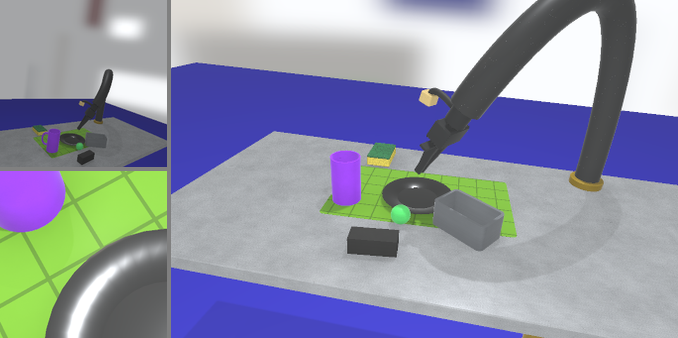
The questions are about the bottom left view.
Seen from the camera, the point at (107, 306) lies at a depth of 0.245 metres.
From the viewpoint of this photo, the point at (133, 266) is 0.248 metres away.
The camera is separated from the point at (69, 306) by 0.243 metres.
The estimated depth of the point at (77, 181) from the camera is 0.293 metres.
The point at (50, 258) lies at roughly 0.272 metres from the camera.
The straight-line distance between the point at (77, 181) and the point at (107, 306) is 0.111 metres.
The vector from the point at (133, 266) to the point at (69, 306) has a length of 0.055 metres.
